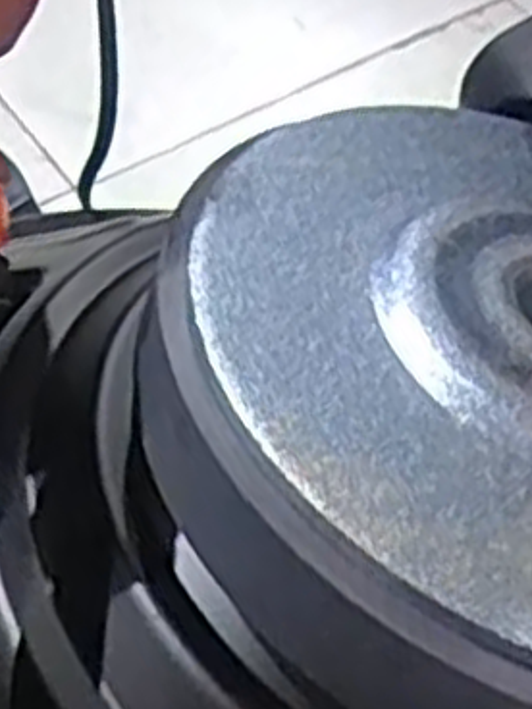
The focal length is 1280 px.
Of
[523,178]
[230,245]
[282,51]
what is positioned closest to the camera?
[230,245]

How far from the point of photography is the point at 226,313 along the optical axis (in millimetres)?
205

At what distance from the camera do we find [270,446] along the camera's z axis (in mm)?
188

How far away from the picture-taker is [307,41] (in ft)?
3.150

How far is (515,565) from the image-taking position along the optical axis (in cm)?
18.5

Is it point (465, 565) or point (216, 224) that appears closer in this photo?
point (465, 565)

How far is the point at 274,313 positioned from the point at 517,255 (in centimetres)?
4.7

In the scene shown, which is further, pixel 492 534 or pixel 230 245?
pixel 230 245

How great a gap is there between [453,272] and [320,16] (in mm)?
790

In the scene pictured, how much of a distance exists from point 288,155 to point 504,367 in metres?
0.060

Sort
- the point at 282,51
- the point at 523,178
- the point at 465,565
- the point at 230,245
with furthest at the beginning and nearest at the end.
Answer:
the point at 282,51, the point at 523,178, the point at 230,245, the point at 465,565

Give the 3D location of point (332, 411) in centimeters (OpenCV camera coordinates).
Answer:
(1.0, 0.8, 19.5)

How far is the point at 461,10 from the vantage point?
100.3 cm

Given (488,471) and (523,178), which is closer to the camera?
(488,471)

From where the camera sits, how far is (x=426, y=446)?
0.195m

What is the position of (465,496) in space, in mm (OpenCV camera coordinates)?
(28, 20, 191)

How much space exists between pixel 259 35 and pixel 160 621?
78.8 cm

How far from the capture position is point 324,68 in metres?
0.967

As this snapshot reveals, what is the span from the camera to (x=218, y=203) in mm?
222

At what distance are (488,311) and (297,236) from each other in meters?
0.035

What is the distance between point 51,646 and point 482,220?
105 mm

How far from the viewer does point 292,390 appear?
0.196 m

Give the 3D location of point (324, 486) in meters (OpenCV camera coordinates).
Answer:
(0.008, 0.018, 0.185)
